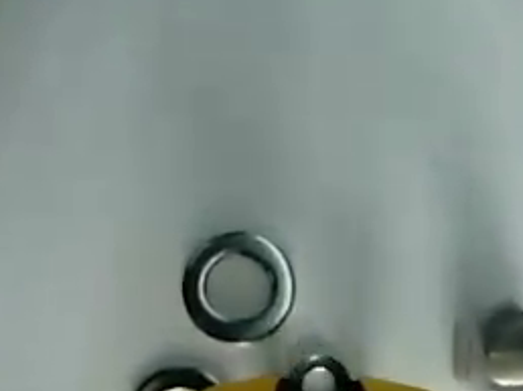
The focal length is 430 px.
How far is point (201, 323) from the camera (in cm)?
12.8
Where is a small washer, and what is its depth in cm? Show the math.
Pixel: (250, 246)
Endpoints: (239, 231), (239, 341)
Apparent size = 341 - 231 = 110 px
Real size: about 3.5 cm
Depth = focal length * real size / apparent size = 430 * 3.5 / 110 = 13.7 cm
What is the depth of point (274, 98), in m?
0.162
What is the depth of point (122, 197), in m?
0.146
